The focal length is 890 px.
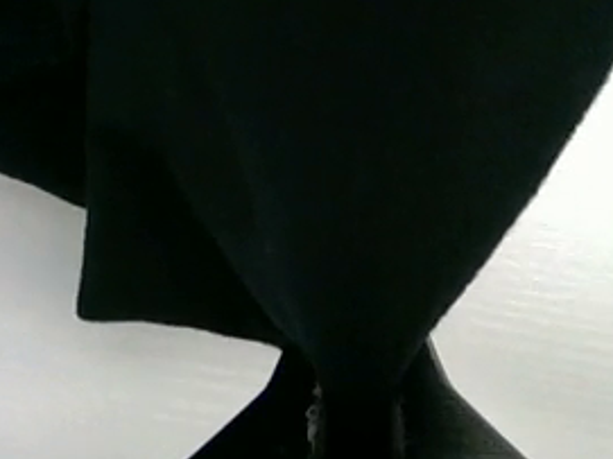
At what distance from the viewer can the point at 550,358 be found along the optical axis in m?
0.227

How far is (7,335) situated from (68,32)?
0.083 meters

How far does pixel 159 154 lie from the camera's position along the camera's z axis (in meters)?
0.183

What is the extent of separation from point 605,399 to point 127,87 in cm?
14.7

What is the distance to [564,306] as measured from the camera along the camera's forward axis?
22.1 cm

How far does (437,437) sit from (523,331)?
13.7 centimetres

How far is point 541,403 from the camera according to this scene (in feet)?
0.763

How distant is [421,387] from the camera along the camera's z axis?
0.109 m

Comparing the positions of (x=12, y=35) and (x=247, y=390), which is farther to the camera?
(x=247, y=390)

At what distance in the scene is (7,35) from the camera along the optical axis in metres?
0.184

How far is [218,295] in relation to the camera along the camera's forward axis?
207mm

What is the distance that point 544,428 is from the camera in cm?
23.6

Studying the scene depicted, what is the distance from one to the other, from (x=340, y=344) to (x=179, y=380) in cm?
13.1

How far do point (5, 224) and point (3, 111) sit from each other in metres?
0.031

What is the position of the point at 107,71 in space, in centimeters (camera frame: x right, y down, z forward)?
(-3.9, -3.1, 17.6)

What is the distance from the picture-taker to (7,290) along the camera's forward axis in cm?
21.8

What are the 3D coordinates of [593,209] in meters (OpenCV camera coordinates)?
(0.070, -0.005, 0.210)

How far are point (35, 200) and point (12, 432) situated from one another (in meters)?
0.066

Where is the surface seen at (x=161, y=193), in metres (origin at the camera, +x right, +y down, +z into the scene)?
(-0.030, -0.008, 0.190)
